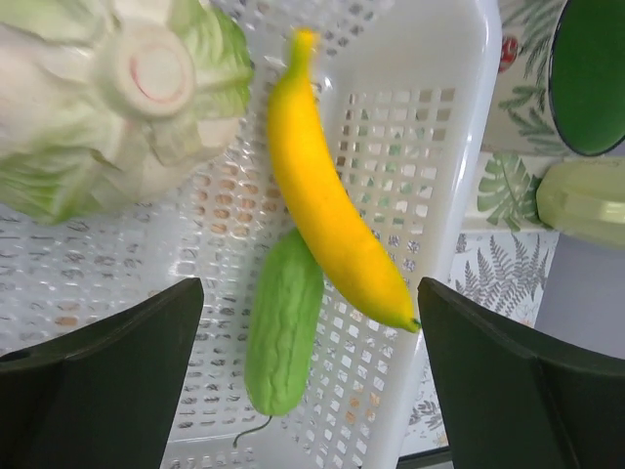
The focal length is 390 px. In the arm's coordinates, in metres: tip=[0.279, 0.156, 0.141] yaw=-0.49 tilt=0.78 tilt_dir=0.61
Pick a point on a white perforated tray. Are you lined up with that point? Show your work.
White perforated tray: pixel (440, 117)
Going straight down, the gripper lands at: (235, 234)
Offset right in the image ~ 0.091 m
Offset up in the image ~ 0.071 m
Image right, in the arm's axes = (cos(yaw), sin(yaw)) = (cos(-0.49), sin(-0.49)) = (0.882, -0.471)
Image up, in the arm's axes = (-sin(yaw), cos(yaw)) = (0.471, 0.882)
Move = offset right * image right + offset up * image up = 0.091 * (0.882, -0.471) + 0.071 * (0.471, 0.882) = (0.114, 0.020) m
Target = tip + move = (0.279, 0.156) + (0.114, 0.020) = (0.393, 0.176) m
Distance to move = sqrt(0.114**2 + 0.020**2) = 0.116 m
Lined up (within 0.02 m)? 0.116 >= 0.02, so no
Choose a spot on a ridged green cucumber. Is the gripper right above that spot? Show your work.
Ridged green cucumber: pixel (280, 337)
Going straight down, the gripper lands at: (235, 234)
Offset right in the image ~ 0.015 m
Offset up in the image ~ -0.058 m
Image right, in the arm's axes = (cos(yaw), sin(yaw)) = (cos(-0.49), sin(-0.49)) = (0.882, -0.471)
Image up, in the arm's axes = (-sin(yaw), cos(yaw)) = (0.471, 0.882)
Move = offset right * image right + offset up * image up = 0.015 * (0.882, -0.471) + (-0.058) * (0.471, 0.882) = (-0.014, -0.058) m
Target = tip + move = (0.279, 0.156) + (-0.014, -0.058) = (0.265, 0.098) m
Distance to move = sqrt((-0.014)**2 + (-0.058)**2) = 0.060 m
Lined up (within 0.02 m)? 0.060 >= 0.02, so no
